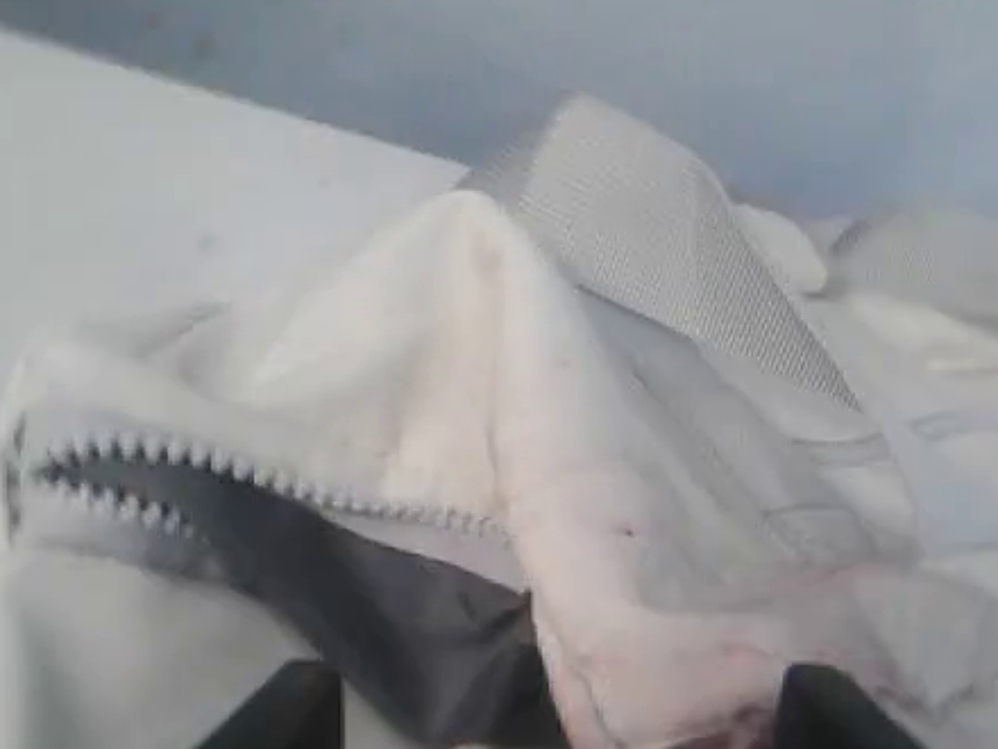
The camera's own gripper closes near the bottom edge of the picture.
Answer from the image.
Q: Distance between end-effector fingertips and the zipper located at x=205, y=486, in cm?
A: From the fingertips, the distance to the zipper located at x=205, y=486 comes to 8.4 cm.
